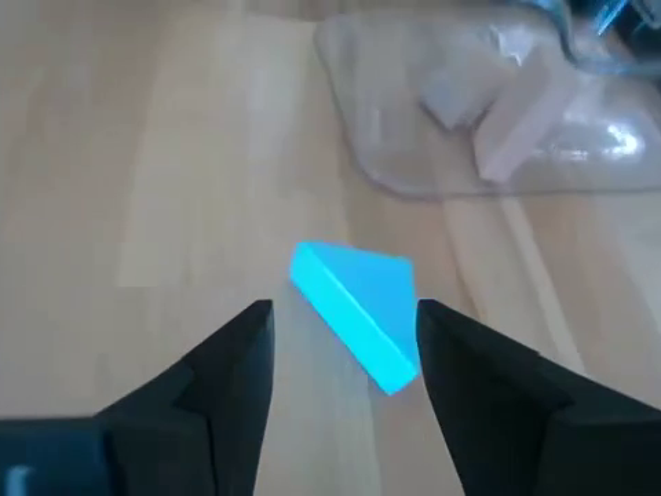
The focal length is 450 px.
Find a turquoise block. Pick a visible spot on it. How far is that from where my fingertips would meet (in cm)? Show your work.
Where the fingertips would meet: pixel (355, 324), depth ~ 10.9 cm
Turquoise block: pixel (354, 281), depth ~ 15.4 cm
Forward = object depth - fingertip depth = 15.4 - 10.9 = 4.5 cm
Right of the fingertips ~ 0.4 cm
Down from the fingertips ~ -0.7 cm
Distance = sqrt(forward**2 + right**2 + down**2) = sqrt(4.5**2 + 0.4**2 + (-0.7)**2) = 4.6 cm
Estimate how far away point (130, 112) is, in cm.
20.7
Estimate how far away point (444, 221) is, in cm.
20.4
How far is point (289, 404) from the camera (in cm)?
15.0
